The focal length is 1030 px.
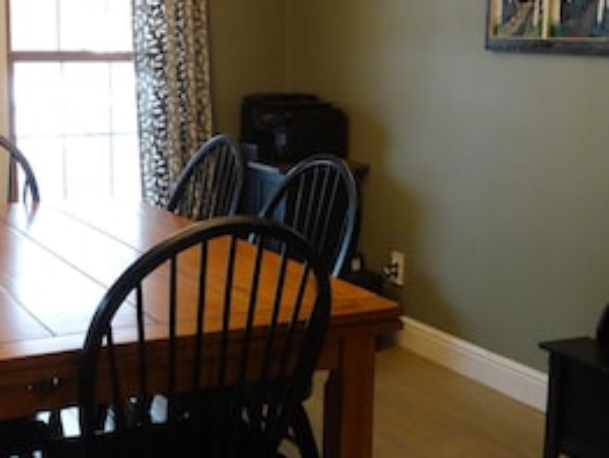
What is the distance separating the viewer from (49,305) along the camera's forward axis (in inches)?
85.6

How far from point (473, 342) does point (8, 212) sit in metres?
1.89

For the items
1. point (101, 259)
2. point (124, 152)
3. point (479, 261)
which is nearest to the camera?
point (101, 259)

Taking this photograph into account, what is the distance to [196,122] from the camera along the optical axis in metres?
4.80

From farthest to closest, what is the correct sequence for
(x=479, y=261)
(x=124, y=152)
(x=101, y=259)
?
1. (x=124, y=152)
2. (x=479, y=261)
3. (x=101, y=259)

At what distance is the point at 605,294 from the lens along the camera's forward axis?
3487 millimetres

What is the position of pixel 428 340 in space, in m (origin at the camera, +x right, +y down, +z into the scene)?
(0.52, 0.47, 4.35)

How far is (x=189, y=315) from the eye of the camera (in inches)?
82.2

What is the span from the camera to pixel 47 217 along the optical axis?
318 cm

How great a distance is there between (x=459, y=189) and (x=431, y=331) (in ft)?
2.09

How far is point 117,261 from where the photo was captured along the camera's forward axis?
2589 millimetres

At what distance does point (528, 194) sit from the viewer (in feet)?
12.4

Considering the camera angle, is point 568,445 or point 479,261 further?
point 479,261

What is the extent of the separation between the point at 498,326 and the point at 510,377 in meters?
0.20

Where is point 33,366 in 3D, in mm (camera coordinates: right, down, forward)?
(-492, 249, 1853)

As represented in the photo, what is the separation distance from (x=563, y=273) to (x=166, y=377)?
2051 mm

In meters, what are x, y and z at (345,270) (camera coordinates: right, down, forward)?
(0.11, 0.11, 2.73)

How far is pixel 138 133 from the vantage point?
187 inches

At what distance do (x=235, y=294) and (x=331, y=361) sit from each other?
256 mm

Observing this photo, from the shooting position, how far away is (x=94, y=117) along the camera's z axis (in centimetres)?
483

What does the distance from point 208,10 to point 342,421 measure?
298cm
